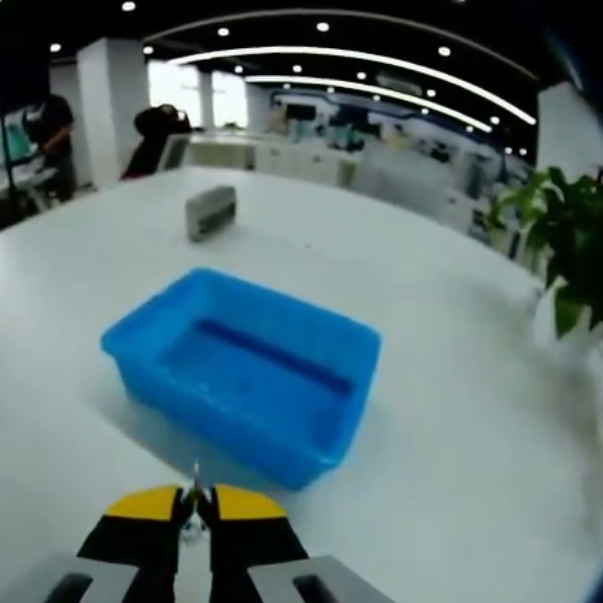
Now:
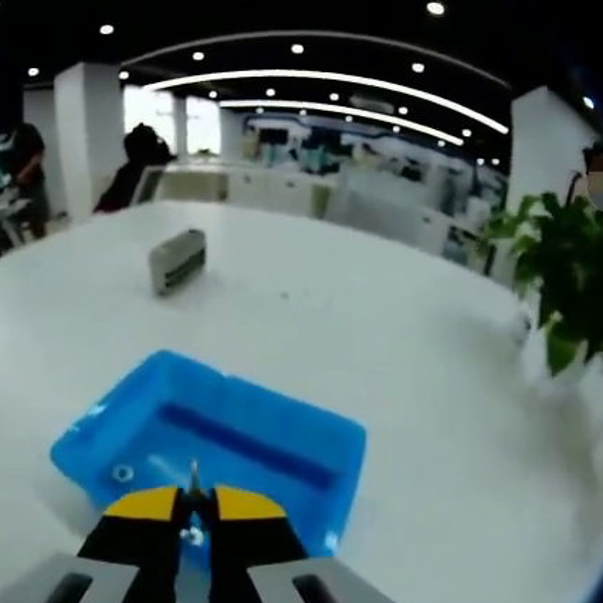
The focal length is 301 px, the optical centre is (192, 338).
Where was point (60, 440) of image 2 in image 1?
[109, 331]
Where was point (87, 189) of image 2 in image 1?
[112, 160]
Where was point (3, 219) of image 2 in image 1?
[30, 188]
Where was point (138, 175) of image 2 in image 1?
[163, 144]
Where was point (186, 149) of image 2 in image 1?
[213, 122]
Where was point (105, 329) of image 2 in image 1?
[144, 267]
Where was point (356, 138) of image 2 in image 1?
[384, 118]
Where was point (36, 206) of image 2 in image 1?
[63, 176]
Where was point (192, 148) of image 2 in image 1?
[218, 121]
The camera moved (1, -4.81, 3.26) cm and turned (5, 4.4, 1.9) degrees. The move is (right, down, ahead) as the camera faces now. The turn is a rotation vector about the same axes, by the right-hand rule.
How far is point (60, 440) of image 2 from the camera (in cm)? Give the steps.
Match in image 1: (109, 331)
Lens distortion: too large to triangulate
Depth by eye ≈ 16.9 cm
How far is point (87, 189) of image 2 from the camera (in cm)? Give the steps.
Match in image 1: (112, 160)
Lens distortion: too large to triangulate
Depth by eye ≈ 351.2 cm
